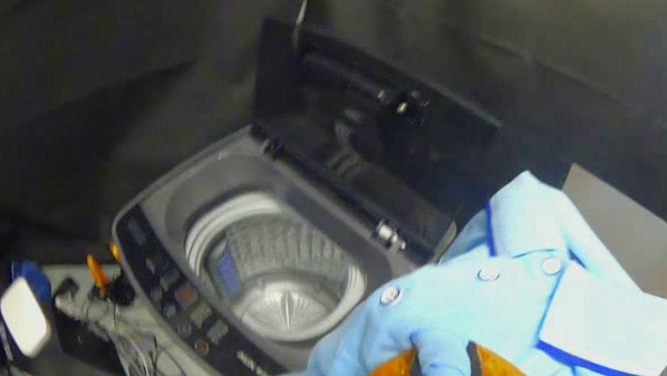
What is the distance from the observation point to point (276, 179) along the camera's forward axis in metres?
0.489

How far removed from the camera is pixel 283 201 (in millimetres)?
477

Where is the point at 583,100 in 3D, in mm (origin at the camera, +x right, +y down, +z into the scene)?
(477, -208, 563)

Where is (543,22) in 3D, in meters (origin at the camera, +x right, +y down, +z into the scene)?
(0.373, -0.380, 0.538)

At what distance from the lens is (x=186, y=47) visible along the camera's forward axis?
0.673 m

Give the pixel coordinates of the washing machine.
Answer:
(258, 257)

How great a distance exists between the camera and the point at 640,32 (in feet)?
1.372

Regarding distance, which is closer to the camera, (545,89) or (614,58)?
(614,58)

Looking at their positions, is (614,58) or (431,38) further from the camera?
(431,38)

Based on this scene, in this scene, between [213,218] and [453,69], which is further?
[453,69]

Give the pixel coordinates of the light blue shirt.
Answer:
[514,301]

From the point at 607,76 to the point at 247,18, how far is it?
778mm

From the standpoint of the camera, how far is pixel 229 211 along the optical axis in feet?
1.553

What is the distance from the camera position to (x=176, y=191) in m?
0.473

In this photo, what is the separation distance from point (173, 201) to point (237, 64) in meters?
0.459

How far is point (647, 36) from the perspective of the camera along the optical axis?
1.351ft

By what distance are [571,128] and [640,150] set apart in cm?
16.0

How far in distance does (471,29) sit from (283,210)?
1.835ft

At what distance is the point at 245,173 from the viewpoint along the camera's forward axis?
49.2cm
